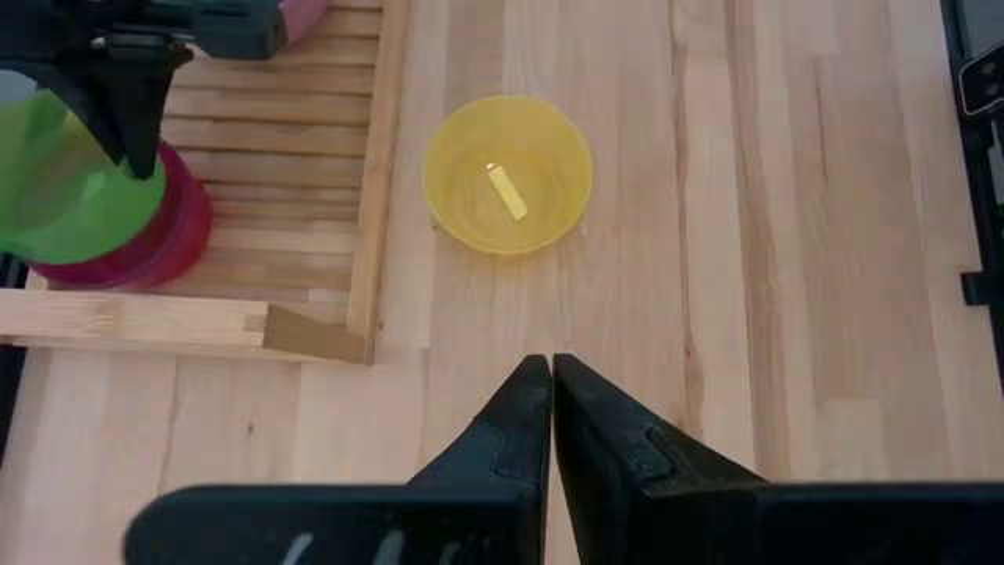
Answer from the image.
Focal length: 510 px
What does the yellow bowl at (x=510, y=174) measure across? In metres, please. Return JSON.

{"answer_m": 0.121}

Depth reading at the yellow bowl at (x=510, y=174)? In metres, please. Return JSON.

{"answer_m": 0.401}

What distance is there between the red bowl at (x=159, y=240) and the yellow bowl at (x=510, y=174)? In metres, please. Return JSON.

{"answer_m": 0.251}

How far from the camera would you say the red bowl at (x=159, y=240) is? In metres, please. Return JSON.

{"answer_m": 0.338}

